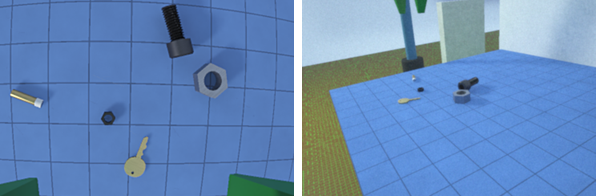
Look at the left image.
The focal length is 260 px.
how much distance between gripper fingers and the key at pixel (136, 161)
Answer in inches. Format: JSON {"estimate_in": 8.2}
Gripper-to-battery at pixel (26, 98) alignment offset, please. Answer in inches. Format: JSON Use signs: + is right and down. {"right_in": -5.0, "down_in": -1.6}
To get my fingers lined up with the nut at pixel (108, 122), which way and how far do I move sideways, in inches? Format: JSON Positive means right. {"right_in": -0.9}
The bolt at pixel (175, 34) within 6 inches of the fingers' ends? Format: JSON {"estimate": false}
